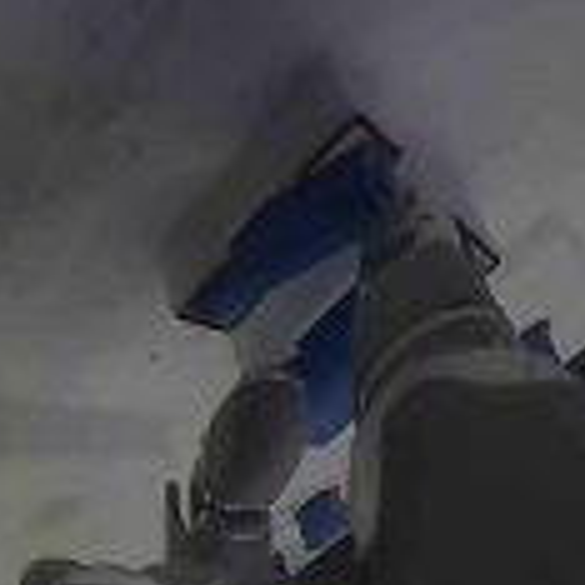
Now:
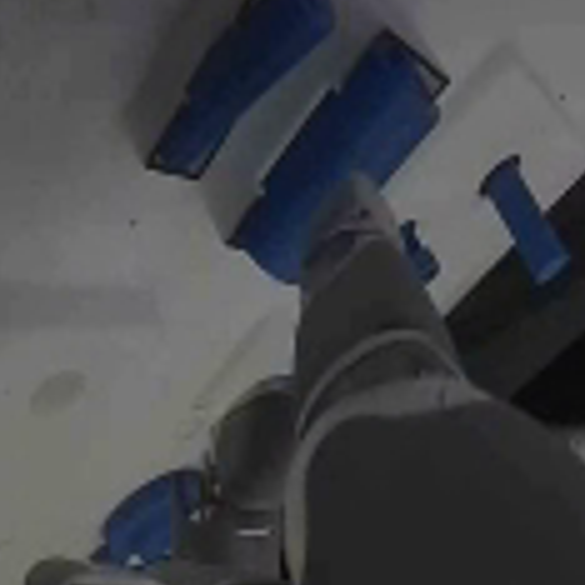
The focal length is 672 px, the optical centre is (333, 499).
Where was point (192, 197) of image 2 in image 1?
[220, 344]
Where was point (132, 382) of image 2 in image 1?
[135, 504]
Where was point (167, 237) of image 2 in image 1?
[189, 372]
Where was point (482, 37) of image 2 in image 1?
[532, 207]
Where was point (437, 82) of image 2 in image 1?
[486, 260]
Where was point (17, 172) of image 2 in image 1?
[37, 301]
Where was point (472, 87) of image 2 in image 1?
[516, 258]
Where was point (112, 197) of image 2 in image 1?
[136, 336]
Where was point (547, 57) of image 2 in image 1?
out of view
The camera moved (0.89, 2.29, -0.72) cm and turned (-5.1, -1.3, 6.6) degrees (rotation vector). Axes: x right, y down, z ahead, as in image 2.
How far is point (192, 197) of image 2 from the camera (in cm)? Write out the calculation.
In image 1: (220, 344)
Lens distortion: too large to triangulate
Depth by eye ≈ 19.0 cm
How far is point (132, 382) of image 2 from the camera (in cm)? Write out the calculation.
In image 1: (135, 504)
Lens distortion: too large to triangulate
Depth by eye ≈ 24.0 cm
